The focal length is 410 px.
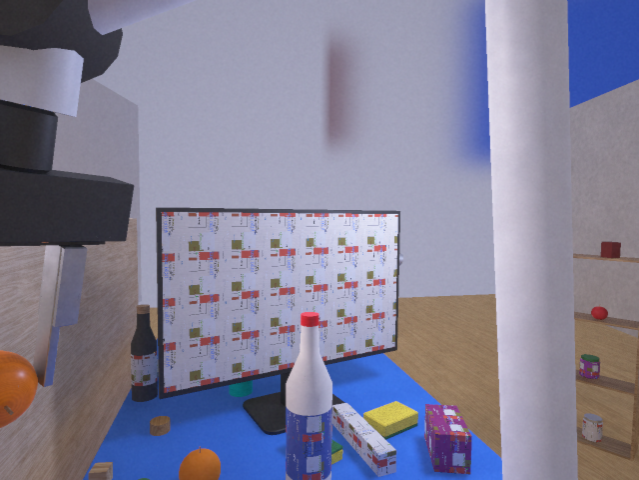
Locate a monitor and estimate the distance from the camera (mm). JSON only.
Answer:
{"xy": [263, 291], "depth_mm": 910}

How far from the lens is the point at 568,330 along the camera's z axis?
352mm

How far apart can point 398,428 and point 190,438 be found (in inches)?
17.08

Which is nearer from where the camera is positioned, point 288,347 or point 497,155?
point 497,155

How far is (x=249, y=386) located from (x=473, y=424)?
5.794 ft

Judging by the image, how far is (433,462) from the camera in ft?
2.46

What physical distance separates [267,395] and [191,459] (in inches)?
14.13

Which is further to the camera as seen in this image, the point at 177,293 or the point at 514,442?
the point at 177,293

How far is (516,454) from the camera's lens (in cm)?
37.4

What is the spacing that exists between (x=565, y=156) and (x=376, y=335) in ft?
2.65

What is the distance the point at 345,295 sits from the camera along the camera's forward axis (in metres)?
1.02

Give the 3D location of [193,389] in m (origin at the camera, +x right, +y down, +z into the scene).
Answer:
(-0.260, 0.307, 0.846)

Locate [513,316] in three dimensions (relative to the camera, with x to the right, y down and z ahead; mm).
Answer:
(171, 67, 362)

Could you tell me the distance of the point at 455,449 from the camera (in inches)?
28.99

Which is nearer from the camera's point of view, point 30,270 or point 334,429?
point 30,270

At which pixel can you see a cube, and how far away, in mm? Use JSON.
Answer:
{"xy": [101, 471], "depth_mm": 690}

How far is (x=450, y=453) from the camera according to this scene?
0.74 metres

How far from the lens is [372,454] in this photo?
2.439ft

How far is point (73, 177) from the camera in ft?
1.03

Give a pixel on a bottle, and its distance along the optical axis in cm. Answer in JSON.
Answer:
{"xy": [144, 358], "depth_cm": 99.8}
